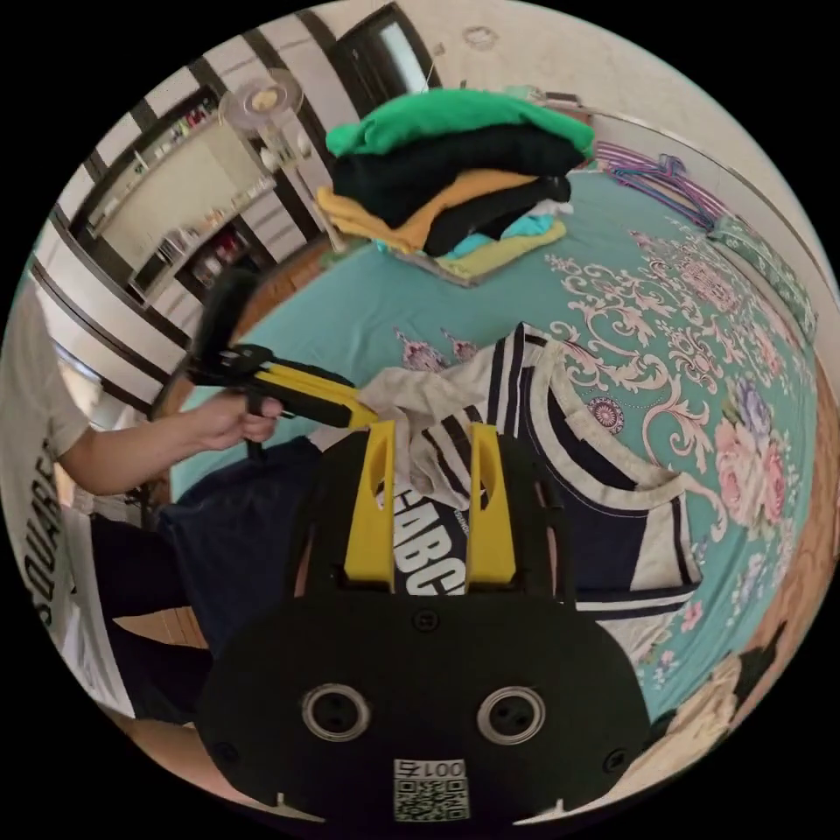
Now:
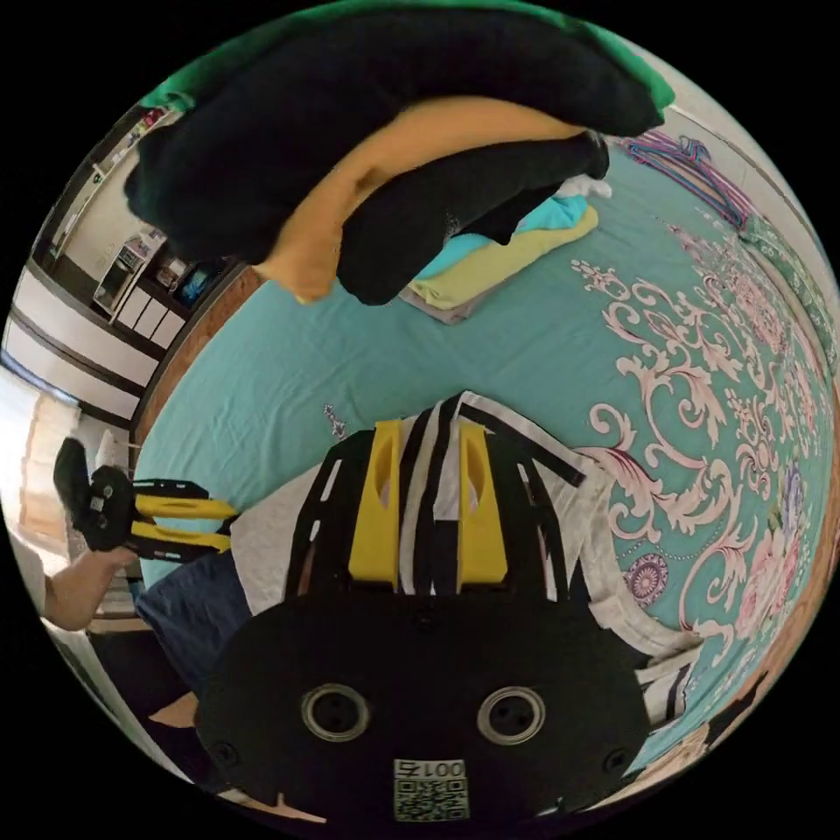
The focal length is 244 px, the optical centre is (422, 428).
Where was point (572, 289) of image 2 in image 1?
[543, 269]
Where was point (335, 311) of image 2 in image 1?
[393, 281]
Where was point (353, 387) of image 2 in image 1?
[409, 317]
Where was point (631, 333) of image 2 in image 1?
[579, 290]
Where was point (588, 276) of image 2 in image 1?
[554, 263]
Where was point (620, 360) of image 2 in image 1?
[570, 302]
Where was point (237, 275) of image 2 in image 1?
[270, 278]
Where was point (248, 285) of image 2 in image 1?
[281, 288]
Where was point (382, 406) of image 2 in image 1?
[428, 324]
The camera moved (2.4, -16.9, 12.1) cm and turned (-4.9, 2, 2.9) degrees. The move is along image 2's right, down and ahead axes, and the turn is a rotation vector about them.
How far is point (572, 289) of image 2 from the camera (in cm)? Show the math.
Match in image 1: (543, 269)
Lens distortion: too large to triangulate
Depth by eye ≈ 21.1 cm
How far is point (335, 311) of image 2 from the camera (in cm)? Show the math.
Match in image 1: (393, 281)
Lens distortion: too large to triangulate
Depth by eye ≈ 27.8 cm
